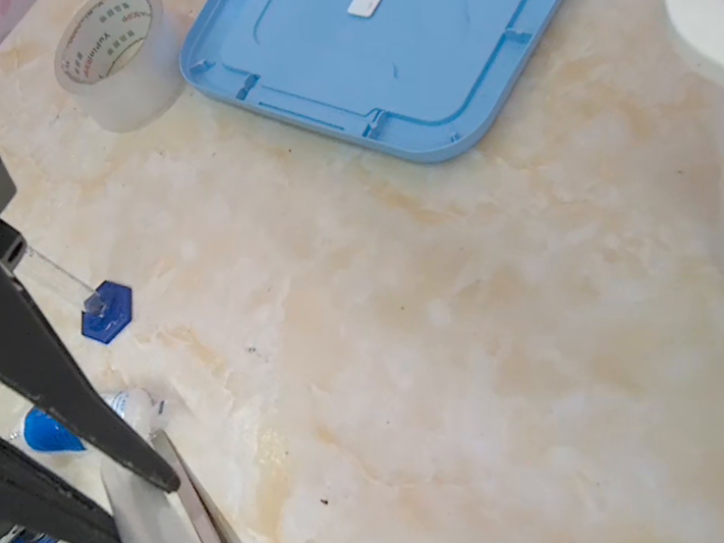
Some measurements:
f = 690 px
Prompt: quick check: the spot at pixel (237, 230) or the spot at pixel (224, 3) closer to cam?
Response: spot at pixel (237, 230)

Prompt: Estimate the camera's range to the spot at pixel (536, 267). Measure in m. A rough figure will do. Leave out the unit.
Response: 0.37

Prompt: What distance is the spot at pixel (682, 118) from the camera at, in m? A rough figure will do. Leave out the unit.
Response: 0.38

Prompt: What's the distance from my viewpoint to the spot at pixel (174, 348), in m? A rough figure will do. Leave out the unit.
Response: 0.42

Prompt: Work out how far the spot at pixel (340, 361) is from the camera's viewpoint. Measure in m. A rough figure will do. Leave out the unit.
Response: 0.38

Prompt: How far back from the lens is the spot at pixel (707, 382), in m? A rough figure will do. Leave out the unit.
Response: 0.33

